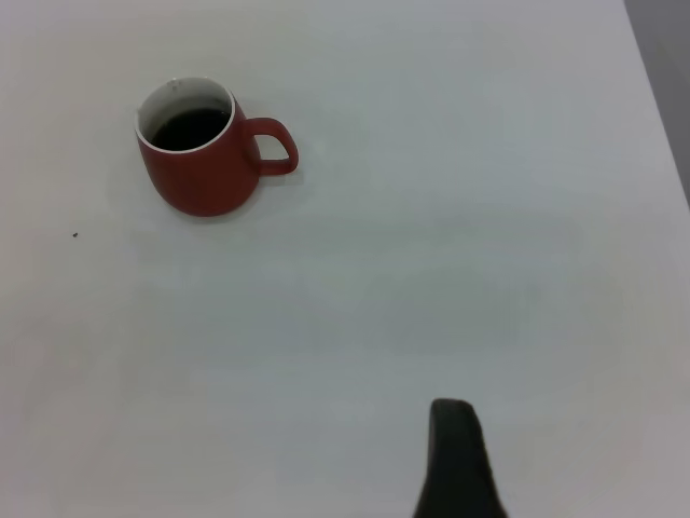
From the camera's viewpoint, is the spot at <153, 75> closer in than the cup seen at <199, 162>?
=> No
If you stretched a string from the cup seen at <199, 162> straight to the spot at <153, 75>, how long would it be (inches)? A rough figure will do. Write numbers in words.
=> Eight inches
Estimate the distance from the camera to the spot at <85, 364>. Give it in inches. A rough figure will do. Write numbers in words.
=> Twenty inches
